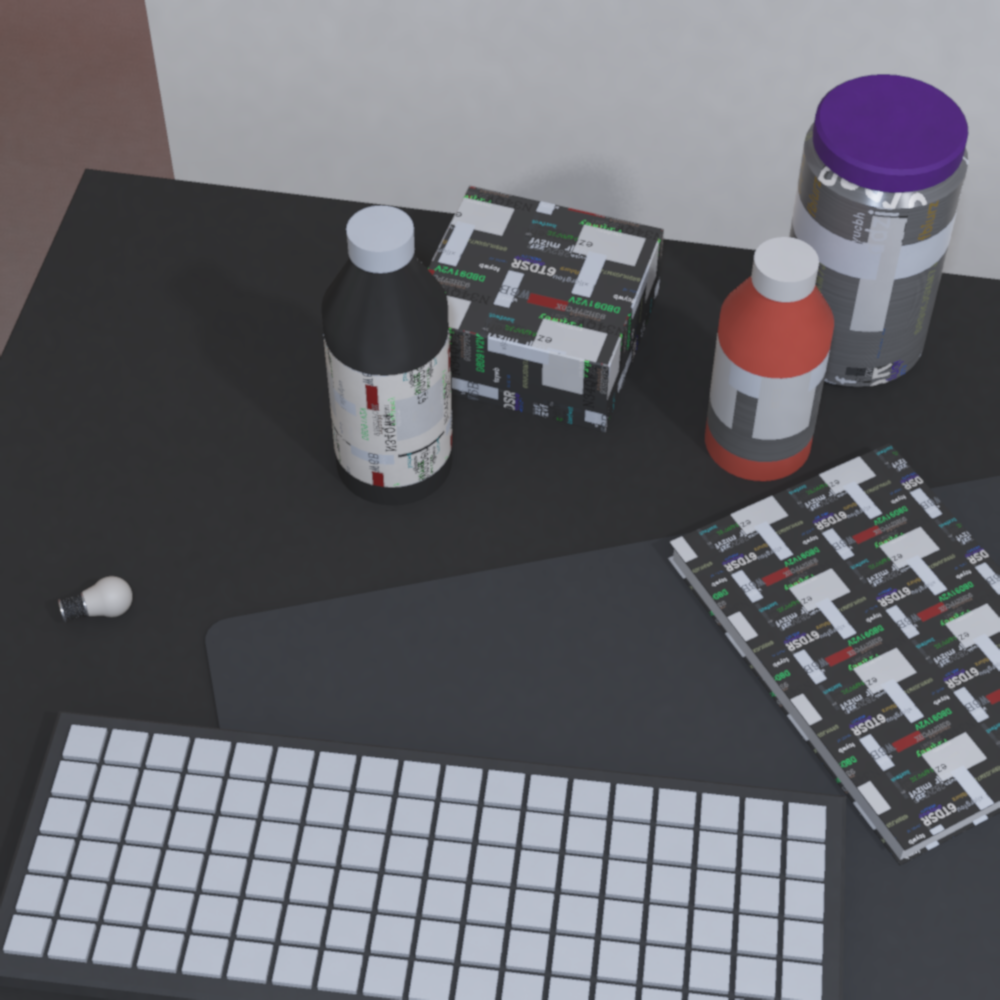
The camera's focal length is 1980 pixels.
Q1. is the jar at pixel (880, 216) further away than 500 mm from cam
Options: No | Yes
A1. Yes

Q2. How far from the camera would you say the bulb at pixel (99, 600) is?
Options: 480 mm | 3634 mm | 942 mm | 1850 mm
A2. 942 mm

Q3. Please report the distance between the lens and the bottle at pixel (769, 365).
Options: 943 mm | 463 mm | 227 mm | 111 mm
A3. 943 mm

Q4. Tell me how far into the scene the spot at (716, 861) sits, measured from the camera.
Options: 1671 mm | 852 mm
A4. 852 mm

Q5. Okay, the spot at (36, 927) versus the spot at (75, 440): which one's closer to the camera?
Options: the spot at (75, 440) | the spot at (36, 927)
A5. the spot at (36, 927)

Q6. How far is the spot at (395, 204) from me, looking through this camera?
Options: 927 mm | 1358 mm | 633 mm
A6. 1358 mm

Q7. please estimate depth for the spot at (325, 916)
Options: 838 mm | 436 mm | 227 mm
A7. 838 mm

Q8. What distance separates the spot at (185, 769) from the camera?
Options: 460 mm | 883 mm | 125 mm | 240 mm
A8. 883 mm

